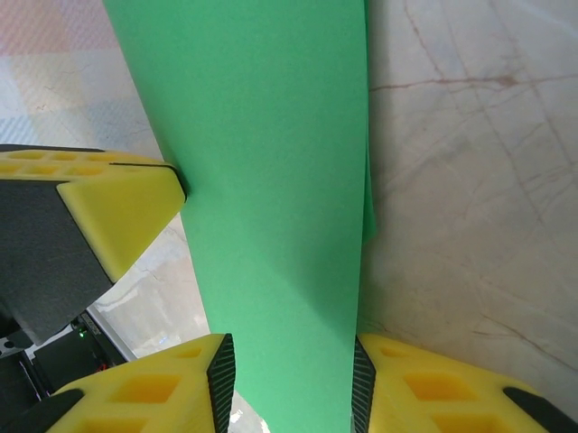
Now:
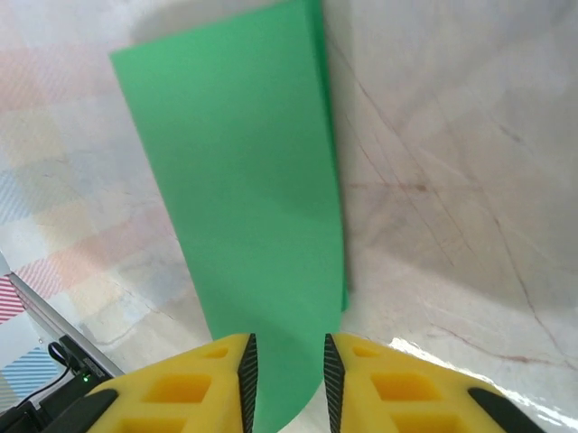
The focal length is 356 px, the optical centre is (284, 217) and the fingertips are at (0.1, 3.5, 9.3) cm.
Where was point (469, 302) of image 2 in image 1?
[558, 287]
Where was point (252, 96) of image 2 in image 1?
out of view
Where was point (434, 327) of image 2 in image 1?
[488, 320]
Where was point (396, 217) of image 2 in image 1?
[453, 138]
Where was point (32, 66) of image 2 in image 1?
out of view
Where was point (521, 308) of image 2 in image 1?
out of view
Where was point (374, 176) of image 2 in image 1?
[425, 69]
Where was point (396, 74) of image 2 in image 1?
out of view
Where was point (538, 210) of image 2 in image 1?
out of view
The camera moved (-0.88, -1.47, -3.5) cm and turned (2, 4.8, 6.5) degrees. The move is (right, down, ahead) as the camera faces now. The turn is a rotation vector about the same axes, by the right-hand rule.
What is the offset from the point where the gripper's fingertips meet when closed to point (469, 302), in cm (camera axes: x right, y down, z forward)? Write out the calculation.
Match in image 1: (558, 287)
Lens distortion: small
With the camera's turn undone = (558, 287) rotated by (-2, -4.8, -6.5) degrees = (521, 267)
Parallax in x = 521 - 469 = 52 px
Pixels from centre = 521 - 284 = 237 px
Depth = (focal length * move right - pixels from centre * move ahead) / parallax = (356 * (-0.88) - 237 * (-3.5)) / 52 = (-313.28 - (-829.5)) / 52 = 516.22 / 52 = 9.9 cm
Right of the camera = (x - centre x) * depth / focal length = (469 - 284) * 9.9 / 356 = 5.1 cm
Down from the camera = (y - centre y) * depth / focal length = (302 - 217) * 9.9 / 356 = 2.4 cm
From the fingertips = (right, down, depth) - fingertips = (5.1, 2.4, 9.9) - (0.1, 3.5, 9.3) = (5.0, -1.1, 0.6) cm
Would closing now pinch that exact spot? no
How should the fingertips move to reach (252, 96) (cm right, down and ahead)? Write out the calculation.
Match in image 1: out of view, so can't triangulate
Depth ≈ 11.2 cm
Right of the camera = (x - centre x) * depth / focal length = (252 - 284) * 11.2 / 356 = -1.0 cm
Down from the camera = (y - centre y) * depth / focal length = (96 - 217) * 11.2 / 356 = -3.8 cm
From the fingertips = (right, down, depth) - fingertips = (-1.0, -3.8, 11.2) - (0.1, 3.5, 9.3) = (-1.1, -7.3, 1.9) cm
Would closing now pinch that exact spot? no
